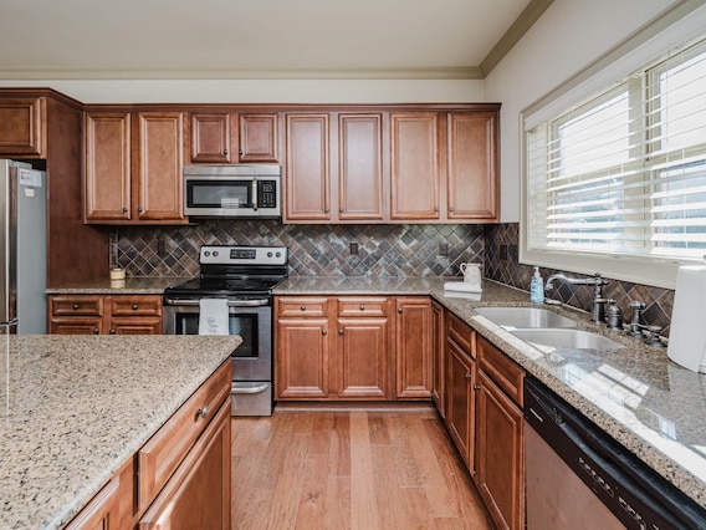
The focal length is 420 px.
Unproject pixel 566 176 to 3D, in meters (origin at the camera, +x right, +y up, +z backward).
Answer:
(1.23, 0.51, -2.42)

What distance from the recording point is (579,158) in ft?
7.49

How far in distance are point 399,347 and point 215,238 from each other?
6.15 feet

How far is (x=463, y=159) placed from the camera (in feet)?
11.0

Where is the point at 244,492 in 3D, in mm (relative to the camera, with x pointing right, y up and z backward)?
(-550, -1146, -2105)

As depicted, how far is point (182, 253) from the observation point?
3689mm

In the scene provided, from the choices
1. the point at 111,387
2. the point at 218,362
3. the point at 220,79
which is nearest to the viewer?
the point at 111,387

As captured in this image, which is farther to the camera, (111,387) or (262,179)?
(262,179)

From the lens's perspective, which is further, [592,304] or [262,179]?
[262,179]

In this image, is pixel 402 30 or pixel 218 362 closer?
pixel 218 362

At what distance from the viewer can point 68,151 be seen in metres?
3.17

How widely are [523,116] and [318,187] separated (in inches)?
61.9

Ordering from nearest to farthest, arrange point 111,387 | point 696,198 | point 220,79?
1. point 111,387
2. point 696,198
3. point 220,79

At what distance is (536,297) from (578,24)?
1442 millimetres

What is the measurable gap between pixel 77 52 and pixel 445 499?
13.2 feet

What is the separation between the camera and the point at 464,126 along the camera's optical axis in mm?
3331

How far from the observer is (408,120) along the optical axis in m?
3.32

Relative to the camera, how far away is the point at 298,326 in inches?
119

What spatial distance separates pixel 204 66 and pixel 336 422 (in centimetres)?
308

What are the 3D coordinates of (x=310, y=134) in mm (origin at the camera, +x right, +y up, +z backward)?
(-344, 1038, -3336)

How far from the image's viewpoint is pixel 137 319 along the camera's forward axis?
118 inches

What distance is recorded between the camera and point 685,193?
1.53 meters

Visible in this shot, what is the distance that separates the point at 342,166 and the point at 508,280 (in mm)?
1559
